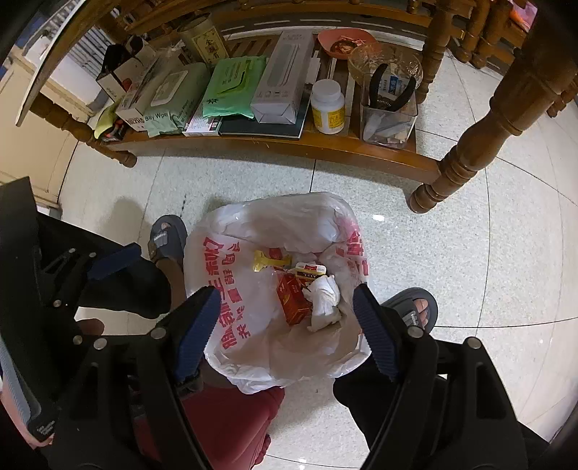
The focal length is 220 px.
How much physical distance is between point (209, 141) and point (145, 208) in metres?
0.379

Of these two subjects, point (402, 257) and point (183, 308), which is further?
point (402, 257)

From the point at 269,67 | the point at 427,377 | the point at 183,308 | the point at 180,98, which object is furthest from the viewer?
the point at 180,98

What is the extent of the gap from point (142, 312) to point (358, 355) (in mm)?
407

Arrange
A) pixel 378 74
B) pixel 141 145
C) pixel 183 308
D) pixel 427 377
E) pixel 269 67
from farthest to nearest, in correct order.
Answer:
pixel 141 145 > pixel 269 67 > pixel 378 74 > pixel 183 308 > pixel 427 377

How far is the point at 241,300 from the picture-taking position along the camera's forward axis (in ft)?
1.173

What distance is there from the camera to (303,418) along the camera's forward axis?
41.1 centimetres

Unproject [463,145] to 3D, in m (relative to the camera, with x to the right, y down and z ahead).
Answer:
(0.237, -0.118, 0.215)

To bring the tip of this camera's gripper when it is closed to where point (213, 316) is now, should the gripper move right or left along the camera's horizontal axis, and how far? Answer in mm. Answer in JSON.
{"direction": "left", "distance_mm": 39}

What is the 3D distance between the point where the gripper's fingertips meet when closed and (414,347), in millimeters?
78

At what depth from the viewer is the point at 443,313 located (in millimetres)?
398

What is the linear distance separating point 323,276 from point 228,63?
1.477 ft

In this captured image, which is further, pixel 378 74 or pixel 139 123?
pixel 139 123

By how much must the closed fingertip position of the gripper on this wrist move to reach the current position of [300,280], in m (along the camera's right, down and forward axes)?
(0.020, 0.056, 0.295)

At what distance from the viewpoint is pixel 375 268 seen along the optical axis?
0.449 metres

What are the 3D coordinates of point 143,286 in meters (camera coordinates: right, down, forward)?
(-0.271, 0.101, 0.340)

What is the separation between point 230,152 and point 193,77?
0.801 ft

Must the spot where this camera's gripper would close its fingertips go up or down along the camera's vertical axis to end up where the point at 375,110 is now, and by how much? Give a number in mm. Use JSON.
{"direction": "up", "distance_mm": 199}

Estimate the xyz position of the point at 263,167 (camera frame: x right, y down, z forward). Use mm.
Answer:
(-63, -160, 536)

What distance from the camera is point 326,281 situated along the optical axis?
38.7 centimetres

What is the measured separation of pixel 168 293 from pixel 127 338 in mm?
388

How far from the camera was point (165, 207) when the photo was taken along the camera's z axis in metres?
0.574

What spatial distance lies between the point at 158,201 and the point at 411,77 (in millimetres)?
683

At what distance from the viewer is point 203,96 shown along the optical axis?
38.4cm

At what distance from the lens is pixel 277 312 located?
0.417m

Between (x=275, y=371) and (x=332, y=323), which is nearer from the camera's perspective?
(x=275, y=371)
